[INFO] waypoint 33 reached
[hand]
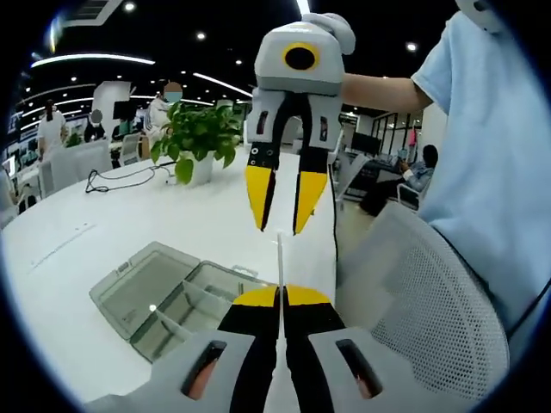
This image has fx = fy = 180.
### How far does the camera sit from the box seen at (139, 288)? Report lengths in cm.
17.0 centimetres.

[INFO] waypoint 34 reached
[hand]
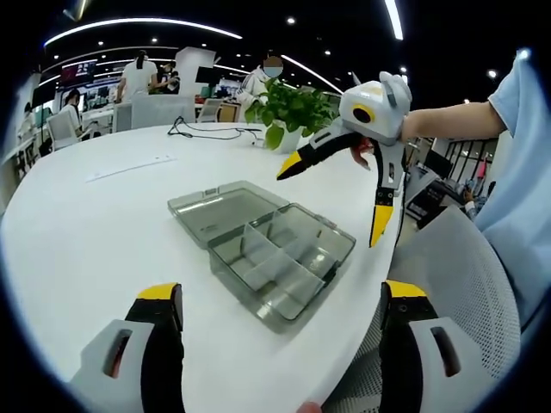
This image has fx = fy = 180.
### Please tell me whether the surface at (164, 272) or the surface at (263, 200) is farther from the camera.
The surface at (263, 200).

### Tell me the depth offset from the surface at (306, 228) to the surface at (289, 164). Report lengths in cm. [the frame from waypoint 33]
76.7 centimetres.

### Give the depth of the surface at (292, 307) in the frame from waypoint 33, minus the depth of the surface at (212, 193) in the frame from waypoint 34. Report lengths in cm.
-21.2 centimetres.

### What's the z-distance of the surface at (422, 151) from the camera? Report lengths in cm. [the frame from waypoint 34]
384.4 centimetres.

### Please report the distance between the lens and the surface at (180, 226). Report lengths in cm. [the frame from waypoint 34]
24.4 centimetres.

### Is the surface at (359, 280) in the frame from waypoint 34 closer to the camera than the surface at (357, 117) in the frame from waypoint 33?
Yes.

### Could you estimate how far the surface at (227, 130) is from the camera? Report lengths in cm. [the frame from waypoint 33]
58.8 centimetres.

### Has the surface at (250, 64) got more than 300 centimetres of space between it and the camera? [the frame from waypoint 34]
Yes.

